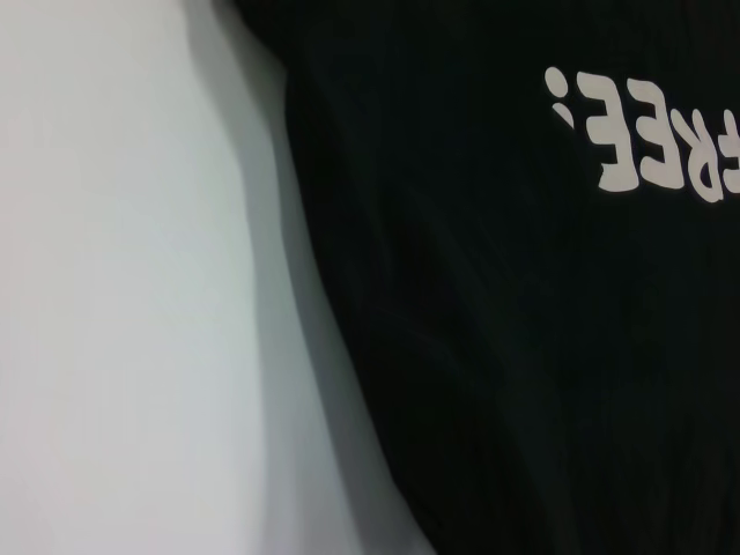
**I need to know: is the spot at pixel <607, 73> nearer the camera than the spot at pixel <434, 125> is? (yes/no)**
no

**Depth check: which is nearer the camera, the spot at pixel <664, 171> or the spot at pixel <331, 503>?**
the spot at pixel <331, 503>

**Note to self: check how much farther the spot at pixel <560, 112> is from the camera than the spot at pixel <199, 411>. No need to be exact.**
roughly 12cm

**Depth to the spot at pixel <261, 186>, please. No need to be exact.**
roughly 20cm

